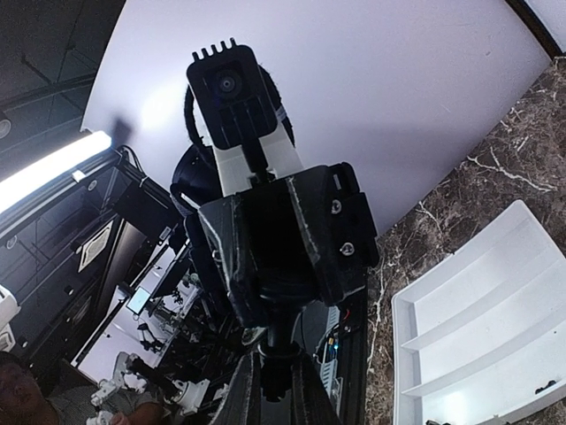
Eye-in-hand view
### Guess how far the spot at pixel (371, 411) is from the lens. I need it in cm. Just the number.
38.9

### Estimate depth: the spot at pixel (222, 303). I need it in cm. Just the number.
16.9

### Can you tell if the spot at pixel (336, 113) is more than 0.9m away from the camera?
No.

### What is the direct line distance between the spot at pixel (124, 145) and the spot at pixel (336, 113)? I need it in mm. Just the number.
630

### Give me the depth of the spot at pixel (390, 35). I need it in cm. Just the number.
56.2

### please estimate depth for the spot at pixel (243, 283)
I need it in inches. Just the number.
3.3

